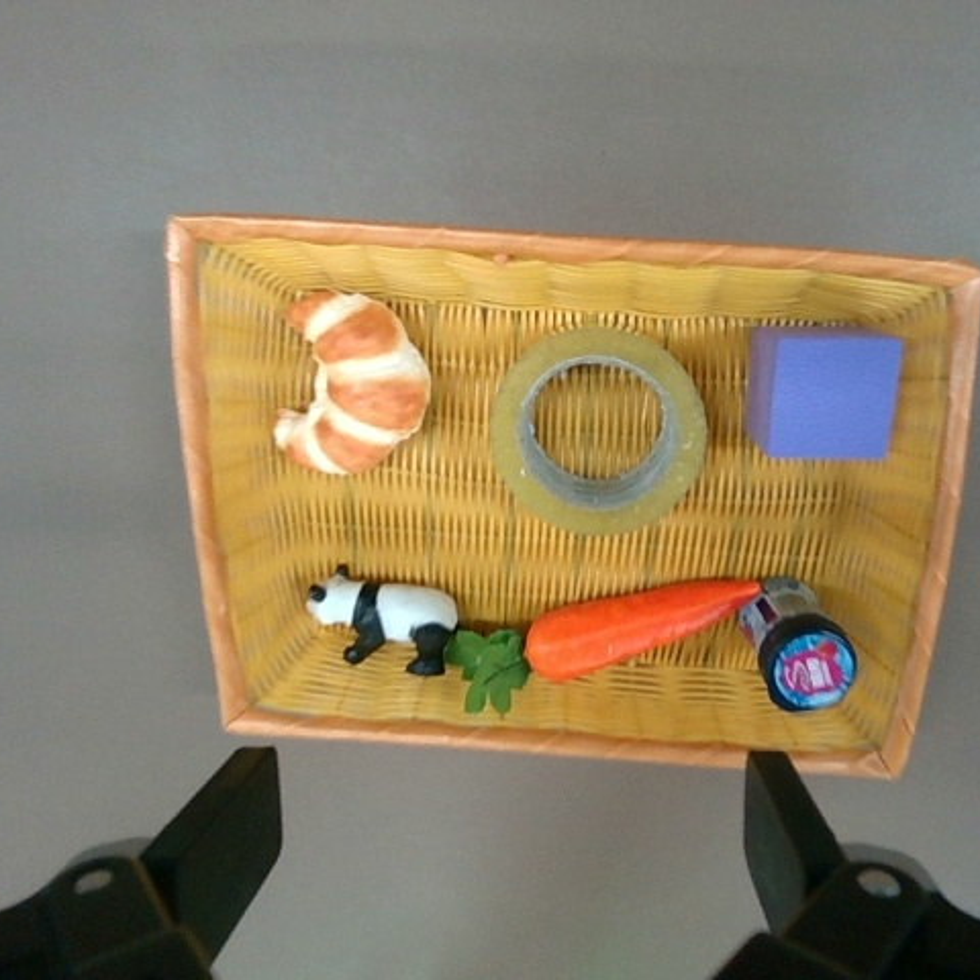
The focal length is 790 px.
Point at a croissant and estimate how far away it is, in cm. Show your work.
Location: (372, 378)
Edge pixels: (344, 475), (366, 297)
Span in pixels = √((366 − 344)² + (475 − 297)²) = 179 px
Actual span ≈ 9.5 cm
Depth = focal length × actual span / span in pixels = 790 × 9.5 / 179 = 41.9 cm
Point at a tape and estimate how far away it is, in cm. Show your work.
Location: (580, 505)
Edge pixels: (491, 431), (705, 431)
Span in pixels = 705 − 491 = 214 px
Actual span ≈ 11.1 cm
Depth = focal length × actual span / span in pixels = 790 × 11.1 / 214 = 41.0 cm
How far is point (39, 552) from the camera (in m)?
0.496
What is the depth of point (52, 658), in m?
0.517
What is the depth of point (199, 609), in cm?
50.5
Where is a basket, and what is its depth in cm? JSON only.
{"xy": [862, 529], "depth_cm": 45.7}
